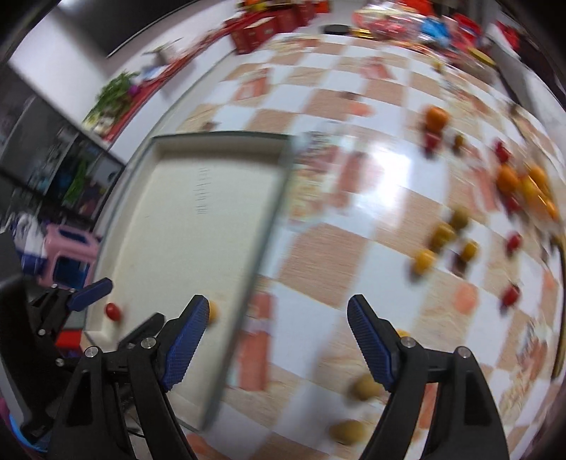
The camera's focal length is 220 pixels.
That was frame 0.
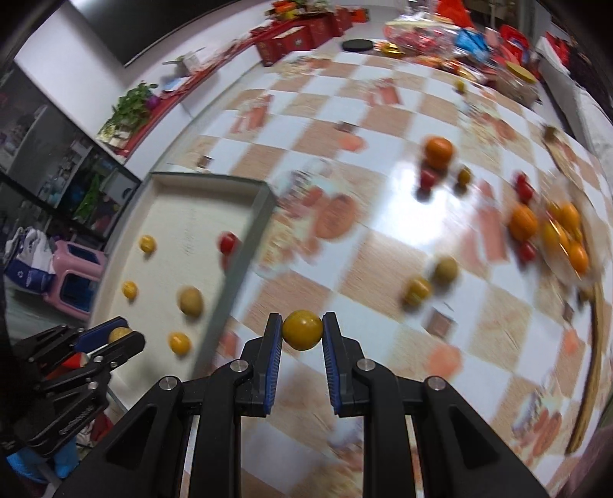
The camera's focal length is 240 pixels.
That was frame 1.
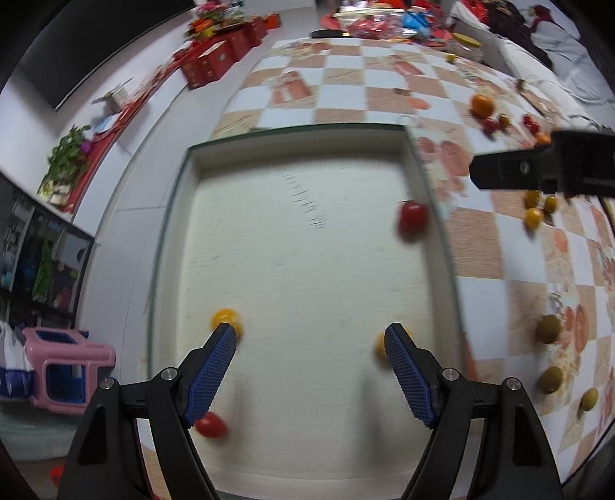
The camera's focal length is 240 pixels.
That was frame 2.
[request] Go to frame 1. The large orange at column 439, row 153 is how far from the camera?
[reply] 0.189 m
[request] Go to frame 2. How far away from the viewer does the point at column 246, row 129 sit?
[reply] 0.242 m
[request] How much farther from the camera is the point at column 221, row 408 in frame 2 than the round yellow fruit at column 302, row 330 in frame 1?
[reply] 0.032 m
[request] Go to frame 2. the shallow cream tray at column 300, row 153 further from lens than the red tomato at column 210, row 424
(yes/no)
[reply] Yes
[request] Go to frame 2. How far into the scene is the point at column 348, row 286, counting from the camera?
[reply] 0.167 m
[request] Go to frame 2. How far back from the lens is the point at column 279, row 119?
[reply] 0.245 m
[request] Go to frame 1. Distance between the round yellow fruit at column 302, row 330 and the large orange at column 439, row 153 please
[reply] 0.213 m
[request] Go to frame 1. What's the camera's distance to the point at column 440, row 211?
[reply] 0.196 m
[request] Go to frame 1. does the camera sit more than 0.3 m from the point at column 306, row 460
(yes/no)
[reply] No
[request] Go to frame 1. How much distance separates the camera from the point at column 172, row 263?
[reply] 0.249 m
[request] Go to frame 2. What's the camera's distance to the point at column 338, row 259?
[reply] 0.173 m
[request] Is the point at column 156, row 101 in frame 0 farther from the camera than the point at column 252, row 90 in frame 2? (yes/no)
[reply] Yes
